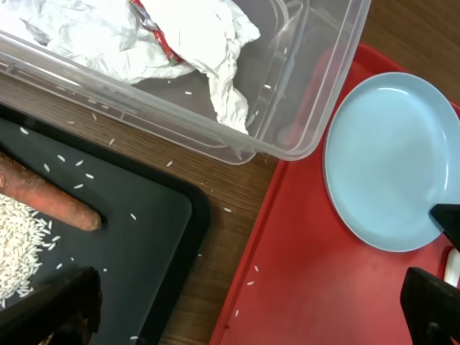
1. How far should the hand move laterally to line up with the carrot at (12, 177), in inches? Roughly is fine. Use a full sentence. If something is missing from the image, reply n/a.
The sideways correction needed to align the end effector with the carrot at (12, 177) is 6 inches left.
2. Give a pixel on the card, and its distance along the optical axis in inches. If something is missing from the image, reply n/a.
n/a
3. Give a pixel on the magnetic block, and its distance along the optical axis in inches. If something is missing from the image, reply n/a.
n/a
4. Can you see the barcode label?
Nope
